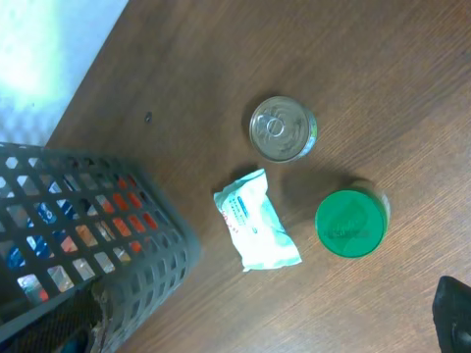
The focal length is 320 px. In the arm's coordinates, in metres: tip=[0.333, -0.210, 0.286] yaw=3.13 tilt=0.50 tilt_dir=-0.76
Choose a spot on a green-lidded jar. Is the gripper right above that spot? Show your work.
Green-lidded jar: at (352, 216)
Going straight down, the gripper lands at: (363, 194)
Error right in the image ≈ -0.010 m
Error up in the image ≈ -0.021 m
Image right, in the arm's axes = (cos(yaw), sin(yaw)) = (cos(3.13), sin(3.13)) = (-1.000, 0.012)
Image up, in the arm's axes = (-sin(yaw), cos(yaw)) = (-0.012, -1.000)
Move = error right · image right + error up · image up = -0.010 · (-1.000, 0.012) + (-0.021) · (-0.012, -1.000) = (0.010, 0.021) m
Goal = tip + move = (0.333, -0.210) + (0.010, 0.021) = (0.343, -0.189) m
Distance to move = √(0.010² + 0.021²) = 0.023 m
Lined up (within 0.02 m)? 0.023 ≥ 0.02, so no
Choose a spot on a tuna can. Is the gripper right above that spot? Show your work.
Tuna can: at (283, 124)
Going straight down, the gripper lands at: (363, 194)
Error right in the image ≈ -0.099 m
Error up in the image ≈ 0.068 m
Image right, in the arm's axes = (cos(yaw), sin(yaw)) = (cos(3.13), sin(3.13)) = (-1.000, 0.012)
Image up, in the arm's axes = (-sin(yaw), cos(yaw)) = (-0.012, -1.000)
Move = error right · image right + error up · image up = -0.099 · (-1.000, 0.012) + 0.068 · (-0.012, -1.000) = (0.098, -0.069) m
Goal = tip + move = (0.333, -0.210) + (0.098, -0.069) = (0.431, -0.279) m
Distance to move = √(0.098² + (-0.069)²) = 0.120 m
Lined up (within 0.02 m)? 0.120 ≥ 0.02, so no
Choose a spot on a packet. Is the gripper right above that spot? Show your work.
Packet: at (263, 243)
Going straight down, the gripper lands at: (363, 194)
Error right in the image ≈ -0.120 m
Error up in the image ≈ -0.074 m
Image right, in the arm's axes = (cos(yaw), sin(yaw)) = (cos(3.13), sin(3.13)) = (-1.000, 0.012)
Image up, in the arm's axes = (-sin(yaw), cos(yaw)) = (-0.012, -1.000)
Move = error right · image right + error up · image up = -0.120 · (-1.000, 0.012) + (-0.074) · (-0.012, -1.000) = (0.121, 0.073) m
Goal = tip + move = (0.333, -0.210) + (0.121, 0.073) = (0.454, -0.137) m
Distance to move = √(0.121² + 0.073²) = 0.141 m
Lined up (within 0.02 m)? 0.141 ≥ 0.02, so no
